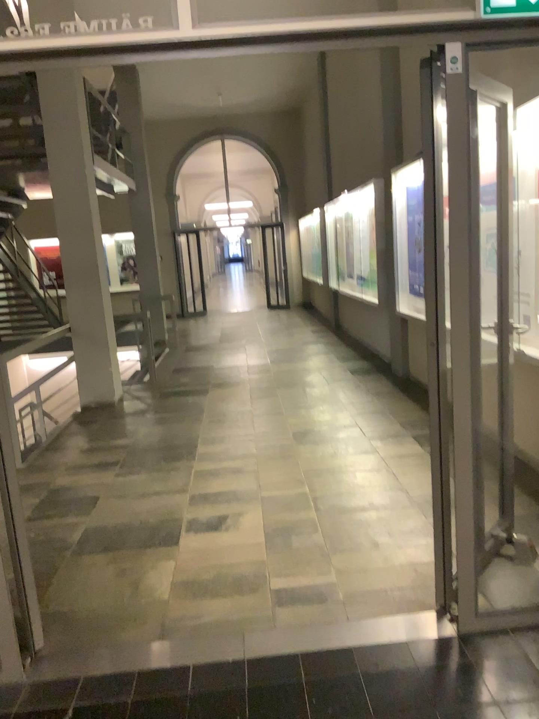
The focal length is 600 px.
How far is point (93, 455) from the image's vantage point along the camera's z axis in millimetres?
4566

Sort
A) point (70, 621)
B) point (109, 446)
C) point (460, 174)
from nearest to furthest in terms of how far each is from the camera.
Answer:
point (460, 174), point (70, 621), point (109, 446)

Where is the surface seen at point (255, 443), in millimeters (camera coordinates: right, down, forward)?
(-97, 696, 4523)

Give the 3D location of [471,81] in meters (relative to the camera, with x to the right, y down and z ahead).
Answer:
(0.87, -1.16, 2.57)

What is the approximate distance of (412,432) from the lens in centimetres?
464

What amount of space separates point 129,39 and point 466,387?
1640mm

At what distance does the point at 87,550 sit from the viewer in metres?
3.16

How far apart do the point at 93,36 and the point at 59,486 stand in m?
3.02

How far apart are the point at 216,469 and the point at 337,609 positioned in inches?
71.2

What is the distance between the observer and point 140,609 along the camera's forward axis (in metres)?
2.57

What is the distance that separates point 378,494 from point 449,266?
1851 mm

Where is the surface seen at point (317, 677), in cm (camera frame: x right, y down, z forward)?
(17, 113, 208)

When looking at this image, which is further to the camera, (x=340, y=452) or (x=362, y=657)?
(x=340, y=452)

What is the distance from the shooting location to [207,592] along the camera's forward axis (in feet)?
8.74

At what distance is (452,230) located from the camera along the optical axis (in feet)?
6.78

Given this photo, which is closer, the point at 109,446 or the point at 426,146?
the point at 426,146

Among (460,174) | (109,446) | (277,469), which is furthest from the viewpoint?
(109,446)

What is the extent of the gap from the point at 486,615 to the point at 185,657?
1157 mm

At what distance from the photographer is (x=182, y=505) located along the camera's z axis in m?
3.62

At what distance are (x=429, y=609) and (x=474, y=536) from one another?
1.39 ft

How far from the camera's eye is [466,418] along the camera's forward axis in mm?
2219

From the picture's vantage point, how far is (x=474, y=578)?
89.6 inches

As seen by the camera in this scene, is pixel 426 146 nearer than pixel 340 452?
Yes
